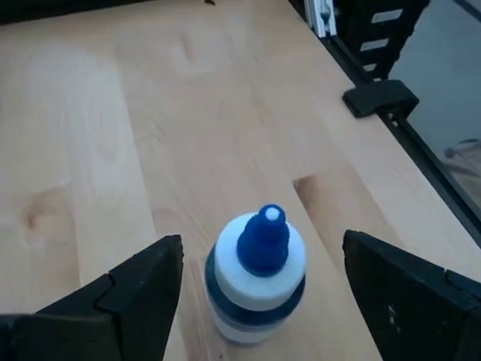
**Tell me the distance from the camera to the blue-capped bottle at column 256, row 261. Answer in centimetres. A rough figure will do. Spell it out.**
eight centimetres

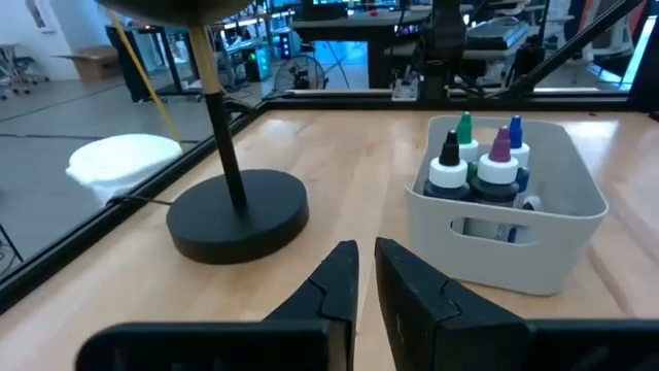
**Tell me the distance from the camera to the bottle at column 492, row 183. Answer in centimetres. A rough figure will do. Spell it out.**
twenty-five centimetres

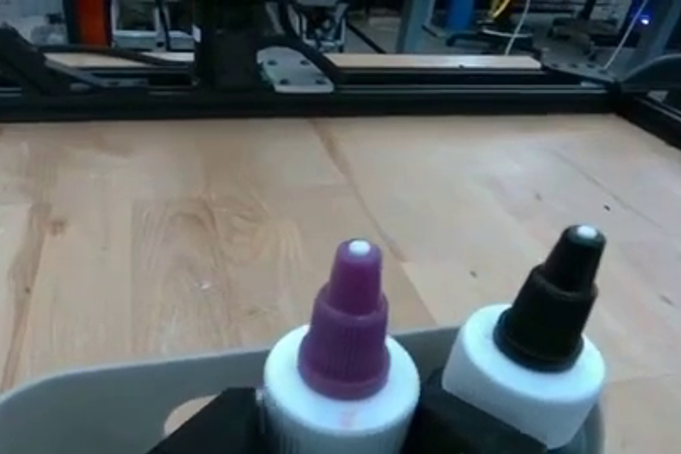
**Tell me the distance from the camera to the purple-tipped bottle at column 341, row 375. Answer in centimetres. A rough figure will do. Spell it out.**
nine centimetres

